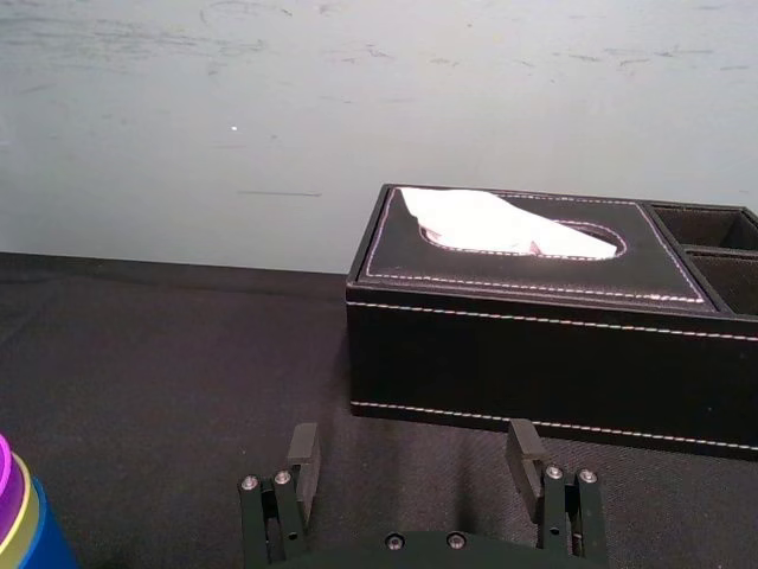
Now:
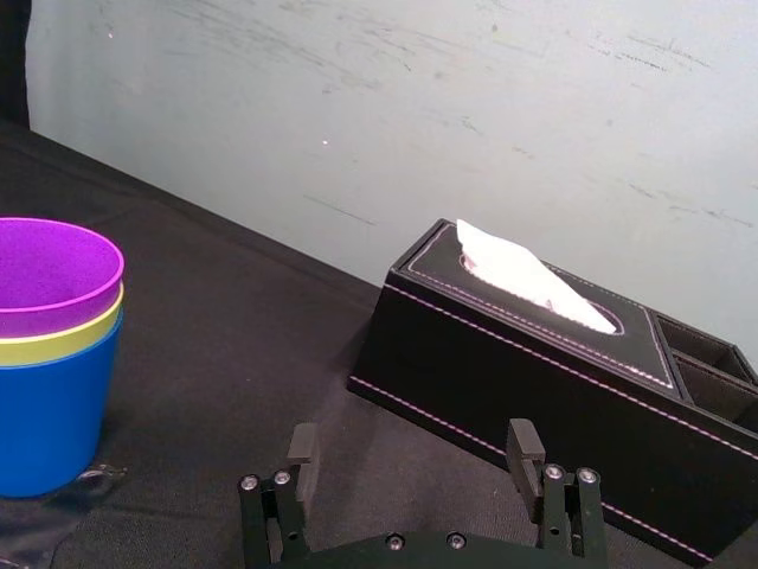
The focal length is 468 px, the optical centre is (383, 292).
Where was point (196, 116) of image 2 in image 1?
[88, 151]
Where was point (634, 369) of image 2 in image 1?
[655, 295]
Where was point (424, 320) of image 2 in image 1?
[405, 325]
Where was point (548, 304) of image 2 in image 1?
[534, 247]
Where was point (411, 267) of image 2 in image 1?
[369, 269]
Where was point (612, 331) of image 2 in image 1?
[614, 252]
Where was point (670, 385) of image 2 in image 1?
[700, 299]
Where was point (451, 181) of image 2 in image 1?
[382, 121]
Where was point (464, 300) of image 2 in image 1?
[442, 289]
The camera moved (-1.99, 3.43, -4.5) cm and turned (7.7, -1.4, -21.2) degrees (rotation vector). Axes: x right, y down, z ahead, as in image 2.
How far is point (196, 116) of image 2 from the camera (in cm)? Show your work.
Same point in image 1: (88, 151)
Lens distortion: small
Corrected for the turn = (88, 151) rotated by (-7.7, 1.4, 21.2) degrees = (171, 129)
Parallax in x = 171 - 196 = -25 px
Pixels from centre = 171 - 383 = -212 px
Depth = (focal length * move right - pixels from centre * move ahead) / parallax = (468 * (-1.99) - (-212) * (-4.5)) / (-25) = (-931.32 - 954) / (-25) = -1885.32 / (-25) = 75.4 cm
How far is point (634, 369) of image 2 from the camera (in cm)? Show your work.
Same point in image 1: (655, 295)
Lens distortion: small
Corrected for the turn = (655, 295) rotated by (-7.7, 1.4, 21.2) degrees = (645, 462)
Parallax in y = 462 - 369 = 93 px
Pixels from centre = 462 - 292 = 170 px
Depth = (focal length * move down - pixels from centre * move ahead) / parallax = (468 * 3.43 - 170 * (-4.5)) / 93 = (1605.24 - (-765)) / 93 = 2370.24 / 93 = 25.5 cm
